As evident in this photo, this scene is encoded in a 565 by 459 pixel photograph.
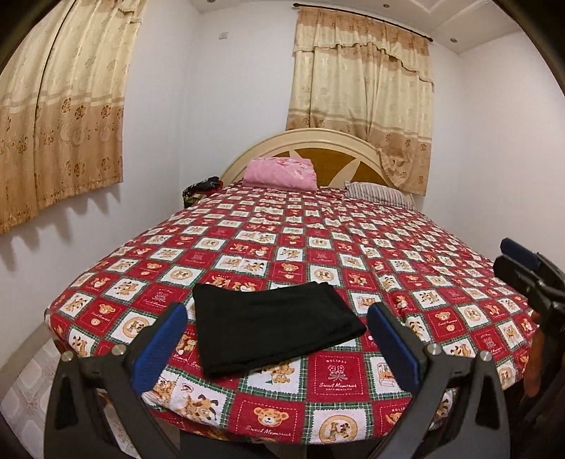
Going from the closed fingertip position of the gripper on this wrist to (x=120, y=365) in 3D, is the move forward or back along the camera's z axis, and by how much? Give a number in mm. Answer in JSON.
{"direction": "back", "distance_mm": 77}

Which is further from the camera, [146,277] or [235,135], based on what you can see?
[235,135]

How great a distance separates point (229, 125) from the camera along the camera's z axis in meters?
1.847

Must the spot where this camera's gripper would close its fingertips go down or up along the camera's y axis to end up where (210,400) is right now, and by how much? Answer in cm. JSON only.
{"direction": "down", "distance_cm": 17.4}

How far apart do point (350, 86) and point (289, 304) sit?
6.809 ft

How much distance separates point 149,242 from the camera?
2.051ft

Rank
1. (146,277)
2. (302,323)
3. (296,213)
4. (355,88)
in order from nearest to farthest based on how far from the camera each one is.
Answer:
(302,323)
(146,277)
(296,213)
(355,88)

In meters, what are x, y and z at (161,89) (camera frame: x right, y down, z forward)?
(-1.009, -1.343, 1.360)

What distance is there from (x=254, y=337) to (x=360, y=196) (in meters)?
1.539

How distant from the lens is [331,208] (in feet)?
3.973

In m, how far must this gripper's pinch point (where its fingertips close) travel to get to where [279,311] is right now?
0.249

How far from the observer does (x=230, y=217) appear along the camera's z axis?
0.897 m

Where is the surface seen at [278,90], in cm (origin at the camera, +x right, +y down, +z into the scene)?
(2.6, -141.6, 167.9)

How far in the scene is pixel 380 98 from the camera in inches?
61.37

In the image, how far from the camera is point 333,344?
32.0 cm

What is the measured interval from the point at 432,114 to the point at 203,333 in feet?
8.233

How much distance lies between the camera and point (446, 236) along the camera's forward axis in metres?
0.968

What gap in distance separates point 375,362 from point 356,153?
1876mm

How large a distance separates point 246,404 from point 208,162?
2.134 metres

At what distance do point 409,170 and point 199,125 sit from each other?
2.122 meters

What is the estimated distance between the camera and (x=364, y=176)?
1.826m

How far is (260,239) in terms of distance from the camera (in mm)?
706

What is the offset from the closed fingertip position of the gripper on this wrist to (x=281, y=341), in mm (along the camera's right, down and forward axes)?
(8, 115, 169)

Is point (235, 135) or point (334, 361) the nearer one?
point (334, 361)

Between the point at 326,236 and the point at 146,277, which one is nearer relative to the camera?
the point at 146,277

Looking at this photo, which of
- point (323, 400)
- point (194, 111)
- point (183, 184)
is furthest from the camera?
point (183, 184)

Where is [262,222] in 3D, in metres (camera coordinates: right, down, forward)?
(-0.057, -0.078, 0.893)
